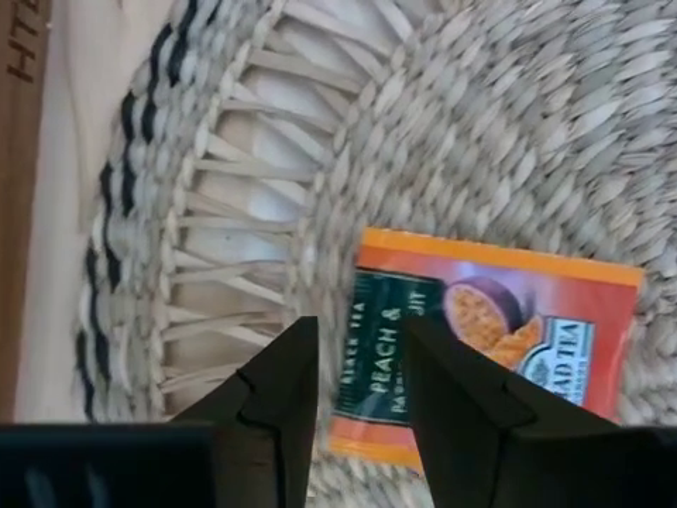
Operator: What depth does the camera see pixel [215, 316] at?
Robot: 13.7 centimeters.
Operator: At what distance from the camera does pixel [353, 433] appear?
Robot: 13.4 centimeters.
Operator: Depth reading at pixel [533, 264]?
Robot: 13.1 centimeters.
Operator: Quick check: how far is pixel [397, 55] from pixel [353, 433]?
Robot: 11.1 centimeters.
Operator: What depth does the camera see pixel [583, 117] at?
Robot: 13.2 centimeters.
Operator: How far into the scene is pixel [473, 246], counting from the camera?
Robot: 13.1 centimeters.
